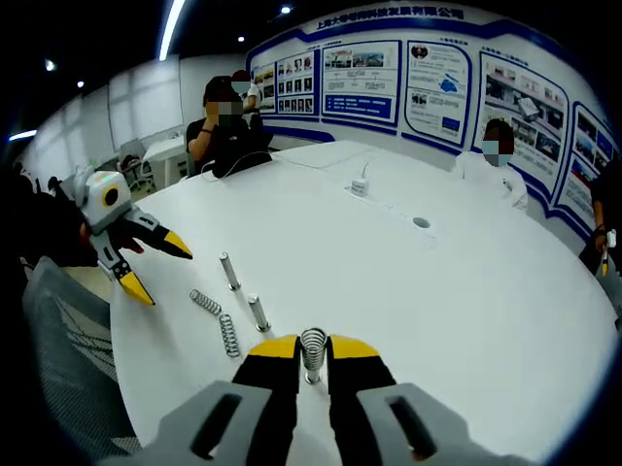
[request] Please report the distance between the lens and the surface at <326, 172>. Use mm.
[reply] That's 617 millimeters.
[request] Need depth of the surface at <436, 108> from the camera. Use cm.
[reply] It's about 140.5 centimeters away.
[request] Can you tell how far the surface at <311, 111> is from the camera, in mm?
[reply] The camera is 2666 millimeters from the surface at <311, 111>.
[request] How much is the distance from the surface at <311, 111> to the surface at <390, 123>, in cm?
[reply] Roughly 134.2 centimeters in a straight line.
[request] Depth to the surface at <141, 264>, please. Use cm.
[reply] Somewhere near 28.3 centimeters.
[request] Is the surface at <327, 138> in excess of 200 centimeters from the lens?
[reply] yes
